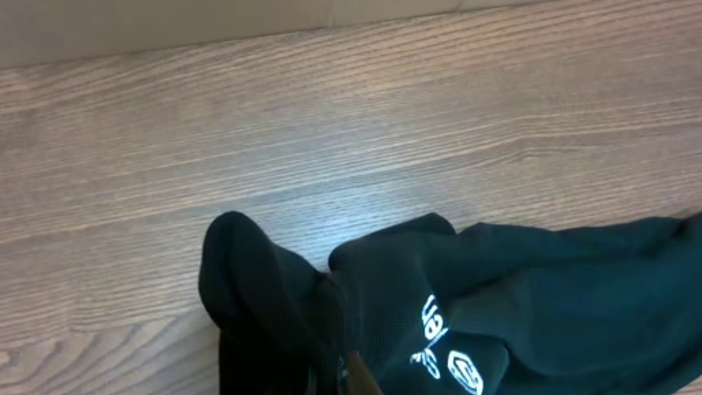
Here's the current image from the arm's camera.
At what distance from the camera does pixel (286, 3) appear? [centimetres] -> It's roughly 40 centimetres from the lens.
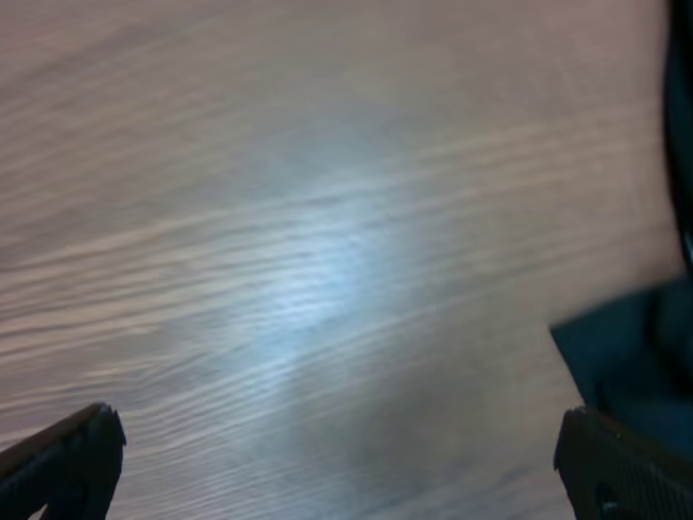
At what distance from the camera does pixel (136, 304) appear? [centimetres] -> It's roughly 24 centimetres from the lens.
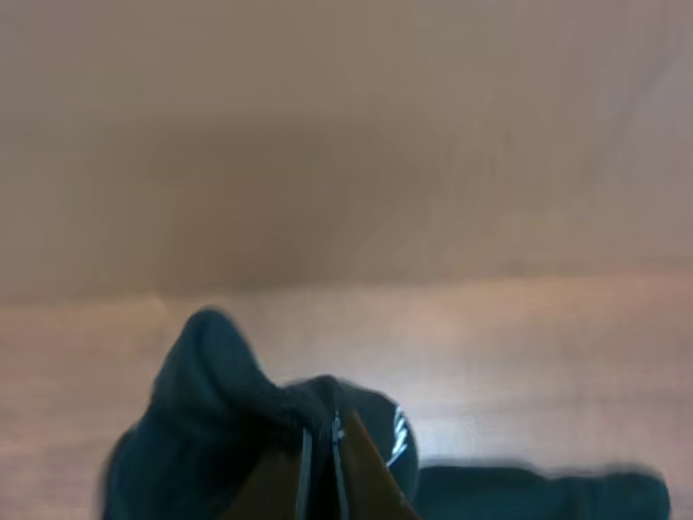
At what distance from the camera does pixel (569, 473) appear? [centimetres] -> It's roughly 46 centimetres from the lens.
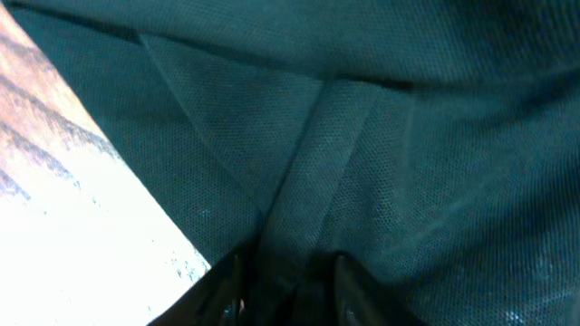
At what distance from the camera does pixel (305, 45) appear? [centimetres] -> It's roughly 8 centimetres from the lens.
